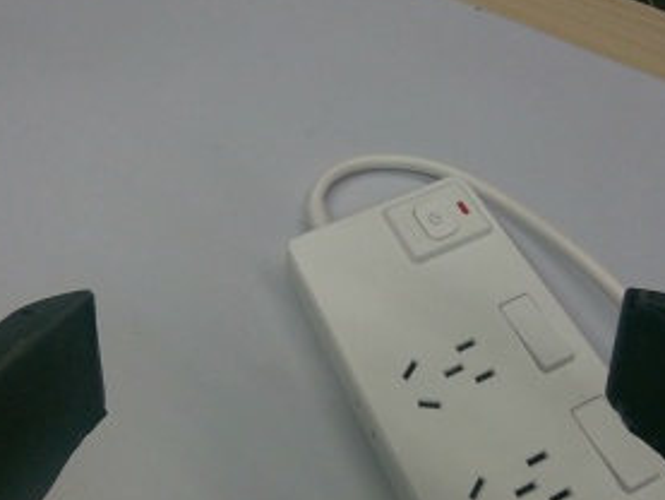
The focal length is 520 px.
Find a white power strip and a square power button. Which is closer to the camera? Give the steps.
White power strip: at (529, 484), depth ≈ 16.7 cm
Square power button: at (438, 219), depth ≈ 21.4 cm
Compare the depths: 16.7 < 21.4
Closer to the camera: white power strip
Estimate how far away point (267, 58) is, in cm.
30.3
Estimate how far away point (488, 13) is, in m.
0.318
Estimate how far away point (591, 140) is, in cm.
26.7
